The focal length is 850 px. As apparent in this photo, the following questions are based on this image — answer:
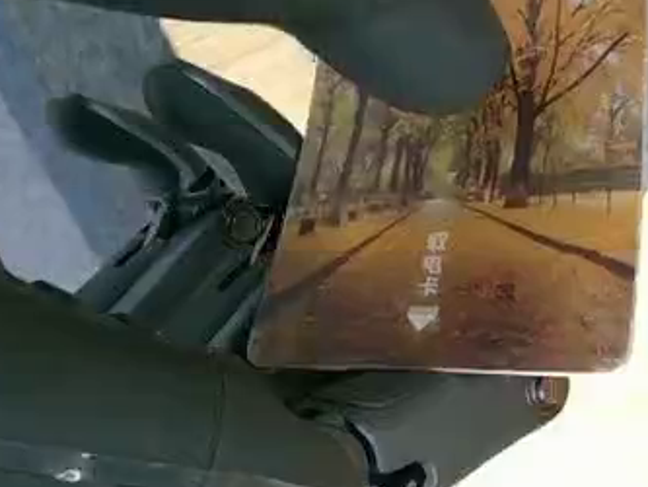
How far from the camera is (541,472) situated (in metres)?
0.22

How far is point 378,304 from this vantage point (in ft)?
0.38

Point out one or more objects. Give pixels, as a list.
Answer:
- hotel card (487,137)

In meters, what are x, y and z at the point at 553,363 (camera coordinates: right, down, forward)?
(0.028, 0.015, 0.102)

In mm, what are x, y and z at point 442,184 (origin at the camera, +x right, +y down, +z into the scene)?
(17, -8, 117)

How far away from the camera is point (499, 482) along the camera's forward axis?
0.766 feet

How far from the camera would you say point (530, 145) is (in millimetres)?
111

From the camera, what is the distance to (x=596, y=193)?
10.5cm

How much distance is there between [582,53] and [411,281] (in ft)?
0.13

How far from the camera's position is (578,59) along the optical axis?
0.11 m

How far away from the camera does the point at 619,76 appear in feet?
0.35

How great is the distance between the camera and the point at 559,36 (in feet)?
0.37
